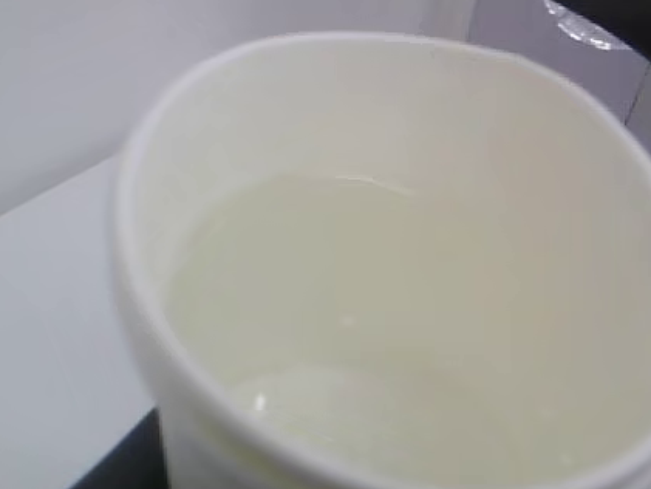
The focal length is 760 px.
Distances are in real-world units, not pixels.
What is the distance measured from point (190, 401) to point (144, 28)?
535 mm

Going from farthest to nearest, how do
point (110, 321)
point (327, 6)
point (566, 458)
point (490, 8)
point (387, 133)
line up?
1. point (490, 8)
2. point (327, 6)
3. point (110, 321)
4. point (387, 133)
5. point (566, 458)

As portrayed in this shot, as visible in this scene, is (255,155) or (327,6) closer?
(255,155)

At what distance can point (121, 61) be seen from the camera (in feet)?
1.83

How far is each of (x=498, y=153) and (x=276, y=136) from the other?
3.4 centimetres

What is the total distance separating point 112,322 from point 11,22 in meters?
0.19

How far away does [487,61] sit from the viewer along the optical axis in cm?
11.4

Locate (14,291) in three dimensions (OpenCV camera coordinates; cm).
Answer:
(-17.1, 2.6, 42.2)

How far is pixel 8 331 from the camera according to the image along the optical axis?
393mm

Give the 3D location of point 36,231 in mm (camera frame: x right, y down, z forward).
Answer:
(-179, -8, 475)

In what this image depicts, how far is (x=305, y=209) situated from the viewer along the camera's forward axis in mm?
123

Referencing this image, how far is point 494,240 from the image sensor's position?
0.395 ft

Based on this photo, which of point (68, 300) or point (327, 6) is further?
point (327, 6)

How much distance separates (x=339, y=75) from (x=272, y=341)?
1.84 inches

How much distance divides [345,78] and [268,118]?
0.01 meters

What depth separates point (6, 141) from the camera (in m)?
0.49

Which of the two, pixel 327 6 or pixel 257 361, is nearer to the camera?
pixel 257 361

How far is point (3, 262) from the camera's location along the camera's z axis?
17.46 inches

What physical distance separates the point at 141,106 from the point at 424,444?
517 millimetres

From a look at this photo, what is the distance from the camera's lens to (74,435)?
341 mm

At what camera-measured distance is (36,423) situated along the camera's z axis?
0.34 metres

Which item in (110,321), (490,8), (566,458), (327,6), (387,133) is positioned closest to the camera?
(566,458)

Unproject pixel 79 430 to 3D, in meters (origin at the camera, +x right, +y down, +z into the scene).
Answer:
(-0.111, 0.084, 0.344)
